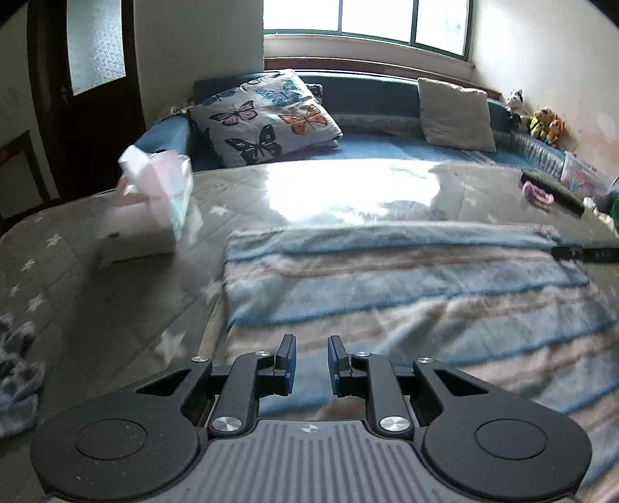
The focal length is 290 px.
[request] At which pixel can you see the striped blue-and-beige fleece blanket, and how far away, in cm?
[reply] x=406, y=293, 22.6 centimeters
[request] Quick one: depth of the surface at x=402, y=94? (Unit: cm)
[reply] 153.1 centimeters
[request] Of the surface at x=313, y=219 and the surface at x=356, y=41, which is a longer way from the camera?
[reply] the surface at x=356, y=41
